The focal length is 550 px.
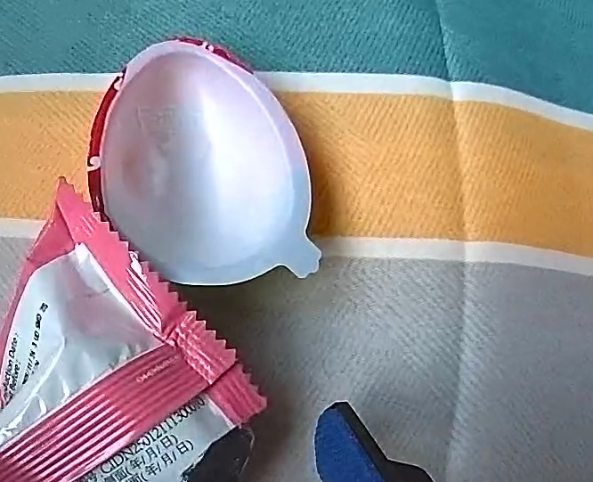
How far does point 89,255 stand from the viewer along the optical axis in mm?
113

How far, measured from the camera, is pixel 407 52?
0.17 m

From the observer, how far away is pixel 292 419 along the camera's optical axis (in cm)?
13.7

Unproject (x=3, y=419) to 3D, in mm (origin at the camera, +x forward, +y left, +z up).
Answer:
(95, 58, -37)

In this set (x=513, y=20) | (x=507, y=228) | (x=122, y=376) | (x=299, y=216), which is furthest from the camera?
(x=513, y=20)

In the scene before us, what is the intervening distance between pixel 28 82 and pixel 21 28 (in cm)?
2.7

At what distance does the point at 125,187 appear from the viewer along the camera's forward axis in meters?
0.13

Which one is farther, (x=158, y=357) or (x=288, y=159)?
(x=288, y=159)

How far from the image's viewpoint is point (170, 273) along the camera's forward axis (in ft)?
0.42

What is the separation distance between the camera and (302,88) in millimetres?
166

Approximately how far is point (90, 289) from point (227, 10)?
0.364 ft

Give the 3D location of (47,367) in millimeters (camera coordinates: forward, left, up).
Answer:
(96, 47, -25)

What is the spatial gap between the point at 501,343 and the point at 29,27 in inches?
7.28

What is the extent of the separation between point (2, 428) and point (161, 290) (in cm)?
4.4

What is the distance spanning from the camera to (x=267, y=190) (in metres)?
0.14

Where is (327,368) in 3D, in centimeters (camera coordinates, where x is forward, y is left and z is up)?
(14.1, -0.9, -3.3)

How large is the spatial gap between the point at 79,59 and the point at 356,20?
3.70 inches

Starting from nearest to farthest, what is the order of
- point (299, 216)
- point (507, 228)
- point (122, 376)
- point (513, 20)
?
1. point (122, 376)
2. point (299, 216)
3. point (507, 228)
4. point (513, 20)

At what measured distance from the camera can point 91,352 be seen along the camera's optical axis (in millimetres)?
99

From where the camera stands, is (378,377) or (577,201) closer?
(378,377)

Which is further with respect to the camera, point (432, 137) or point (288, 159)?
point (432, 137)

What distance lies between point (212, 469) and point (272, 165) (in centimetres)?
7.7

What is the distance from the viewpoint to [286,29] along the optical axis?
0.564 ft
